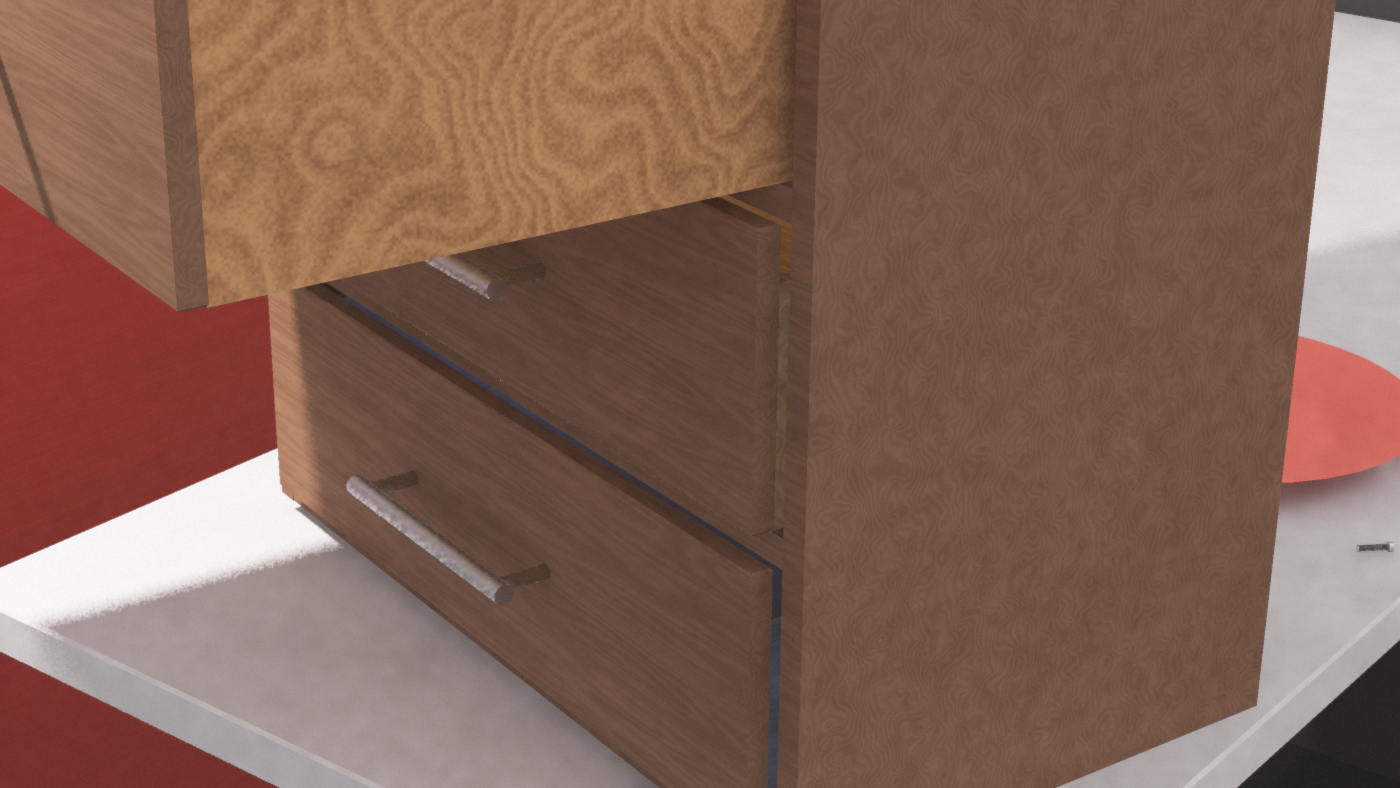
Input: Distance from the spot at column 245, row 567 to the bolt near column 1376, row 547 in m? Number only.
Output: 0.65
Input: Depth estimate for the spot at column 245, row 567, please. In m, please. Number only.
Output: 1.41
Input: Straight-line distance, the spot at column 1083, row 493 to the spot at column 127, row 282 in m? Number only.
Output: 0.98
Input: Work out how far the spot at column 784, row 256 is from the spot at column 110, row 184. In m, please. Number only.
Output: 0.55
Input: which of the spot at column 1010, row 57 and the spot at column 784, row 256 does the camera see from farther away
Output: spot at column 784, row 256
